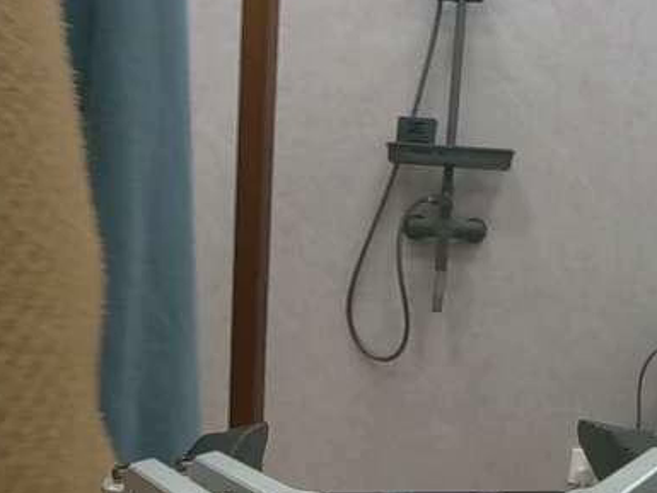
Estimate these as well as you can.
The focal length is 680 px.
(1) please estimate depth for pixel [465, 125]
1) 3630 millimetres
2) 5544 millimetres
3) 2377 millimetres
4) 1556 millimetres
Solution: 4)
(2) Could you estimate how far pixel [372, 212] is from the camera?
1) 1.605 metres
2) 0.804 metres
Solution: 1)
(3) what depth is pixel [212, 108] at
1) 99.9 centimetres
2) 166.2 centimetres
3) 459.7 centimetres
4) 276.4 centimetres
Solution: 2)
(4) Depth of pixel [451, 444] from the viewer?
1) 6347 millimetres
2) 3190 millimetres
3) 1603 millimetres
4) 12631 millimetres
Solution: 3)
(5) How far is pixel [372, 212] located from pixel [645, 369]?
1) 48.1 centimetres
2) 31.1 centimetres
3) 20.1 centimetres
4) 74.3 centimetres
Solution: 4)
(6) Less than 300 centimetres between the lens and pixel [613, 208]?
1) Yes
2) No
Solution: 1)
